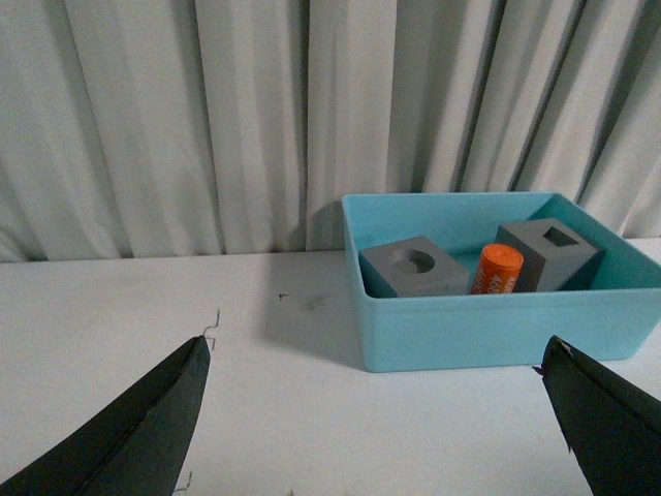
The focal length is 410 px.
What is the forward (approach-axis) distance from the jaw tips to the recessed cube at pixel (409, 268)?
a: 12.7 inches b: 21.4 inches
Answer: a
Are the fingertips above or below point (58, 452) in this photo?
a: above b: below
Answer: a
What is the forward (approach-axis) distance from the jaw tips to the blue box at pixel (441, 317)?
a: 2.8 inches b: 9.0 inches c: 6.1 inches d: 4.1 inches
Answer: b
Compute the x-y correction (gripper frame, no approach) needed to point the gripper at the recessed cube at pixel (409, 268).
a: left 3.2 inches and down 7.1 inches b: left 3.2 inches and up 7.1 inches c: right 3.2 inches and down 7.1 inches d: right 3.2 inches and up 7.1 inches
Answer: c
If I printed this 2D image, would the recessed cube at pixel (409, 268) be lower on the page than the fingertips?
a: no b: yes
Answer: a
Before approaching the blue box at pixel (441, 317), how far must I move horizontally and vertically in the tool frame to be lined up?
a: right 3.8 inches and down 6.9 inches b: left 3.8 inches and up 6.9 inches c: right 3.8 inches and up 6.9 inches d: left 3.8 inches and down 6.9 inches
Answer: a
